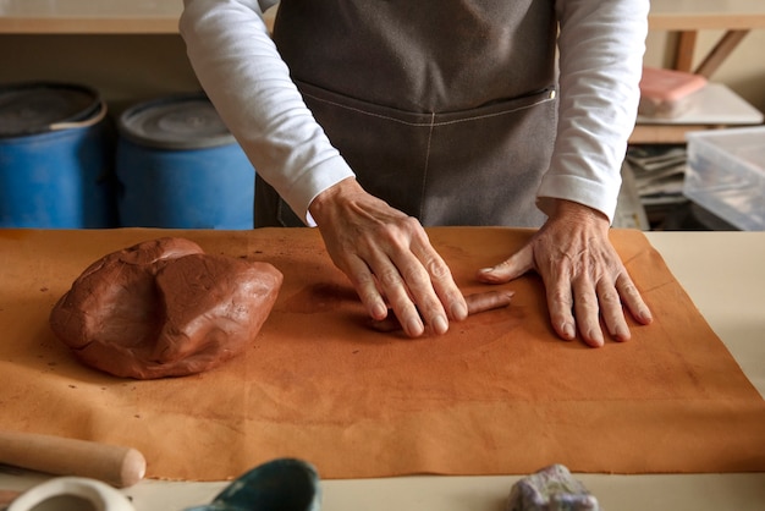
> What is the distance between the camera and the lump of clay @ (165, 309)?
1.42 metres
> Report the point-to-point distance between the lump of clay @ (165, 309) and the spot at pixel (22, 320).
0.20 metres
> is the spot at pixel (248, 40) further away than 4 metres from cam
no
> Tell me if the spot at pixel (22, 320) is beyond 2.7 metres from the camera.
no
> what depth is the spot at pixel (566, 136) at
1.65 metres
